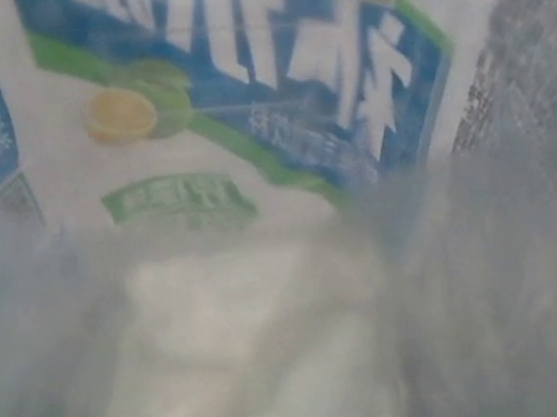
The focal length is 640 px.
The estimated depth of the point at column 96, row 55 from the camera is 36.6 centimetres.
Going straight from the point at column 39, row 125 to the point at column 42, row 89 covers 2.1 centimetres.
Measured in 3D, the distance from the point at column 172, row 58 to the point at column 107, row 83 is 4.0 centimetres.
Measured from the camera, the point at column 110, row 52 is 36.7 centimetres away.
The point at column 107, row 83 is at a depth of 36.7 centimetres.
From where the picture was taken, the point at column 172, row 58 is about 36.9 centimetres away.
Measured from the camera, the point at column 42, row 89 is 35.9 centimetres away.
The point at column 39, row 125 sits 35.6 centimetres from the camera.
